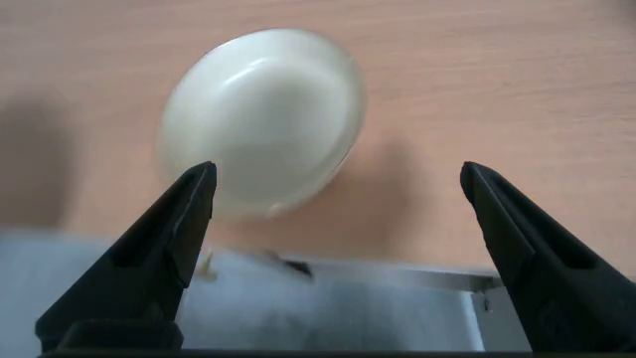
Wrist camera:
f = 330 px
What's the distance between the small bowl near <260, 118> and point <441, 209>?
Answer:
15.8 cm
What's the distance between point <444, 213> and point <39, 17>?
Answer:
58.7 cm
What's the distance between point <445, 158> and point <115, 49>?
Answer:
37.9 cm
